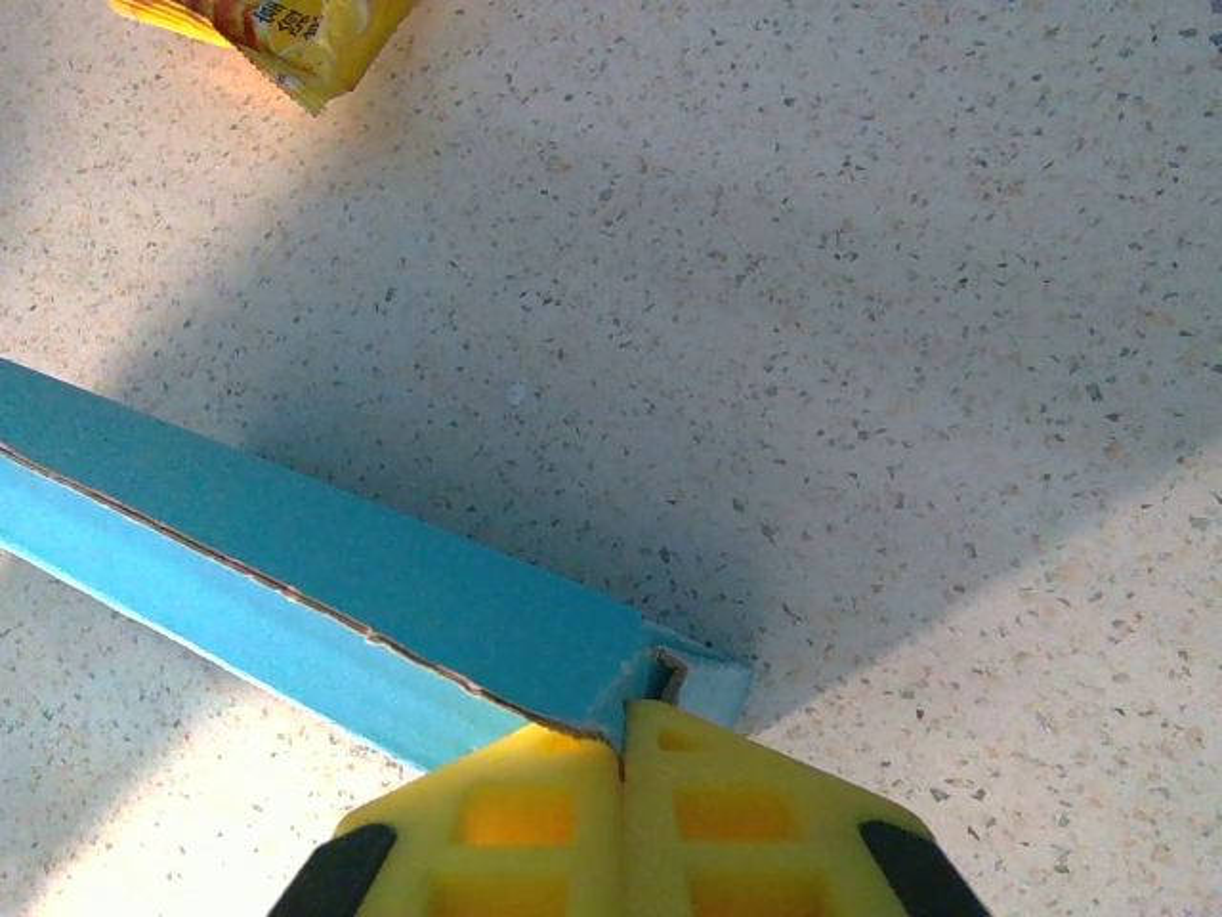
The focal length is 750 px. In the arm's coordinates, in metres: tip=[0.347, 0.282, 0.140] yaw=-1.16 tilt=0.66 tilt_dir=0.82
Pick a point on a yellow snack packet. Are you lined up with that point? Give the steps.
Yellow snack packet: pixel (316, 46)
Going straight down, the gripper lands at: (758, 644)
Offset right in the image ~ -0.134 m
Offset up in the image ~ 0.196 m
Image right, in the arm's axes = (cos(yaw), sin(yaw)) = (cos(-1.16), sin(-1.16)) = (0.399, -0.917)
Image up, in the arm's axes = (-sin(yaw), cos(yaw)) = (0.917, 0.399)
Move = offset right * image right + offset up * image up = -0.134 * (0.399, -0.917) + 0.196 * (0.917, 0.399) = (0.126, 0.201) m
New position = tip + move = (0.347, 0.282) + (0.126, 0.201) = (0.473, 0.483) m
Distance to move = sqrt(0.126**2 + 0.201**2) = 0.237 m
Lined up (within 0.02 m)? 0.237 >= 0.02, so no
